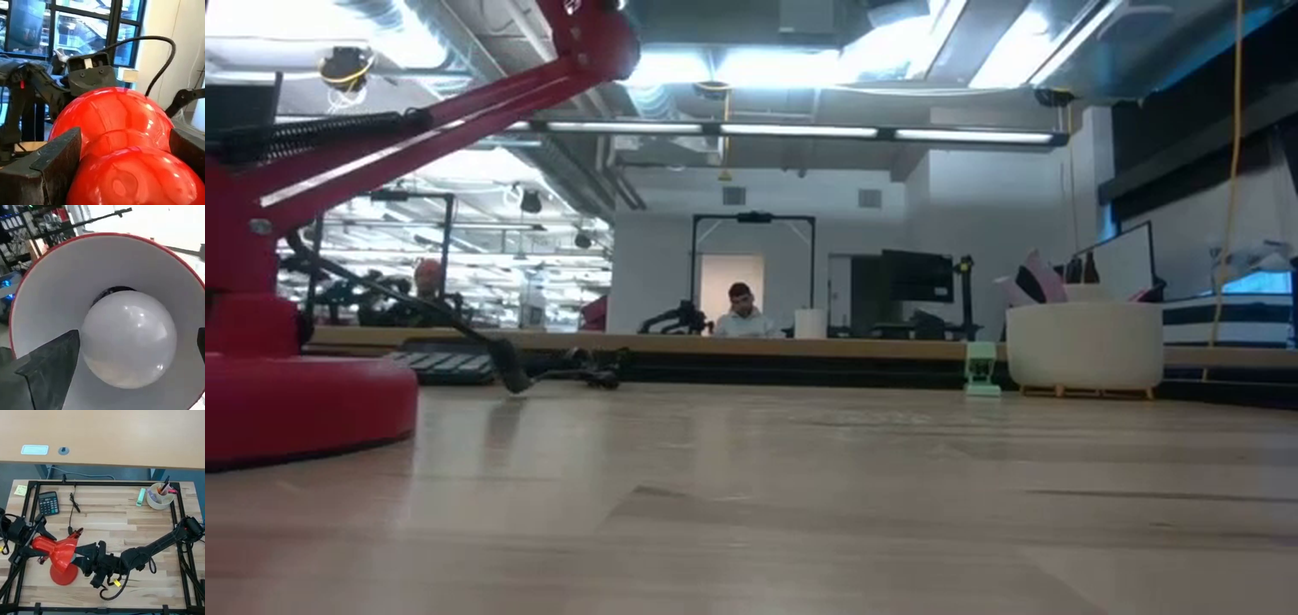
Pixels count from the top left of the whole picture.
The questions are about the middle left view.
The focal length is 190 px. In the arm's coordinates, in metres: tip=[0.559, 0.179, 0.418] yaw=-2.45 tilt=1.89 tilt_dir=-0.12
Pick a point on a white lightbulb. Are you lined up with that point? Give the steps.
White lightbulb: at (129, 338)
Going straight down, the gripper lands at: (114, 350)
Offset right in the image ≈ -0.001 m
Offset up in the image ≈ -0.009 m (measured parallel to the ground, though from here the point appears above the landing spot)
Image right, in the arm's axes = (cos(yaw), sin(yaw)) = (cos(-2.45), sin(-2.45)) = (-0.770, -0.638)
Image up, in the arm's axes = (-sin(yaw), cos(yaw)) = (0.638, -0.770)
Move = offset right * image right + offset up * image up = -0.001 * (-0.770, -0.638) + (-0.009) * (0.638, -0.770) = (-0.005, 0.008) m
Goal = tip + move = (0.559, 0.179) + (-0.005, 0.008) = (0.554, 0.187) m
Distance to move = sqrt((-0.005)^2 + 0.008^2) = 0.009 m
Lined up (within 0.02 m)? 0.009 < 0.02, so yes
